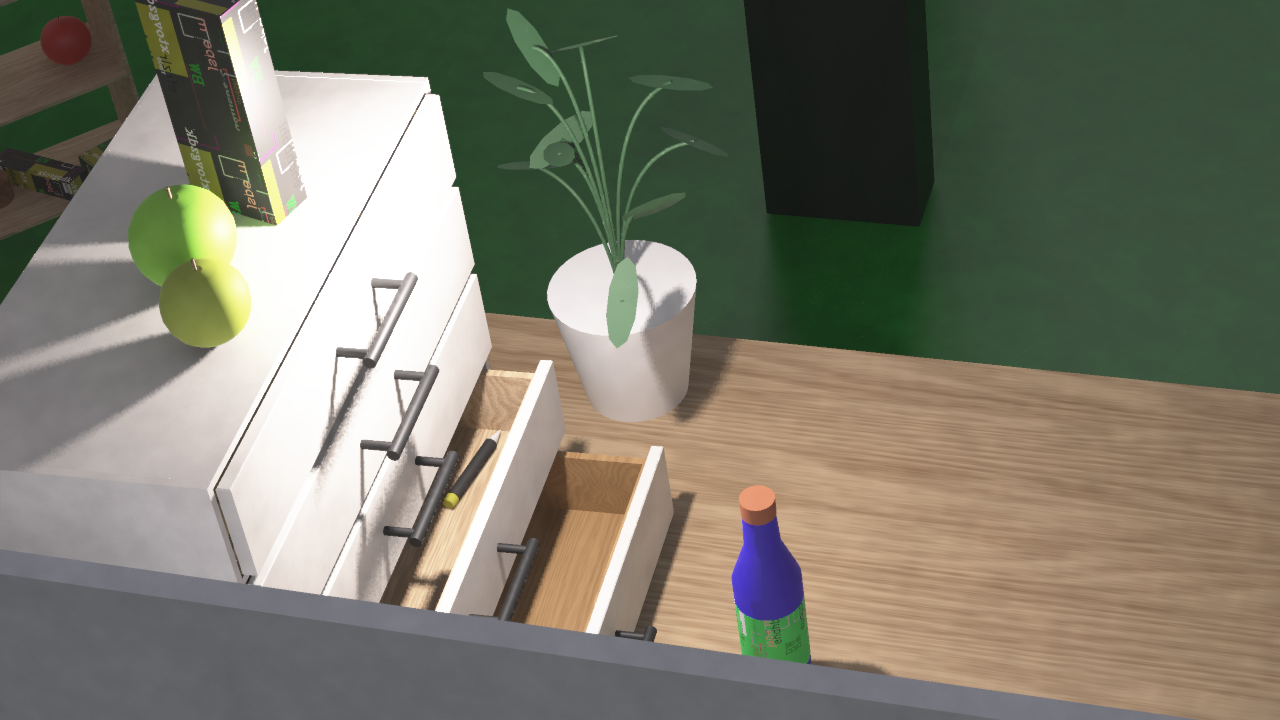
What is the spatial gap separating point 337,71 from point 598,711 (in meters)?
2.913

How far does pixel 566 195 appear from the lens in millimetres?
3860

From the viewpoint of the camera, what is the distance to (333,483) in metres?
1.888

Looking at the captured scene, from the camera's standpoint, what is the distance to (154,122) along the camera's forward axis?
205.5 cm

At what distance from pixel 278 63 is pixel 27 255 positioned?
0.605 metres

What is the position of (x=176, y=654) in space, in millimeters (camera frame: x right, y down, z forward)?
(-291, 185, 1520)

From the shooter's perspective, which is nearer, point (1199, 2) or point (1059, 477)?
point (1059, 477)

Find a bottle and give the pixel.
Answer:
[768,585]

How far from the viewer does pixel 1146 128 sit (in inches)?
149.99

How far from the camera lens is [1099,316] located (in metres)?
3.485

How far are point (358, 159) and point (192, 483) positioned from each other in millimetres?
382

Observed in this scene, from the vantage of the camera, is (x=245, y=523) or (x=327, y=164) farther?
(x=327, y=164)

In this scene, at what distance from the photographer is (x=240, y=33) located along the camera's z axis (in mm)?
1818

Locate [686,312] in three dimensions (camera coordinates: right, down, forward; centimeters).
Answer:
(4.5, -4.6, 236.6)

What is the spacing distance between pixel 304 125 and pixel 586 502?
50.5 centimetres

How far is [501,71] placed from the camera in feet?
13.622

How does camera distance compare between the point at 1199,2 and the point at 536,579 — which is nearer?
the point at 536,579

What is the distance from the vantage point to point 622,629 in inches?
85.49
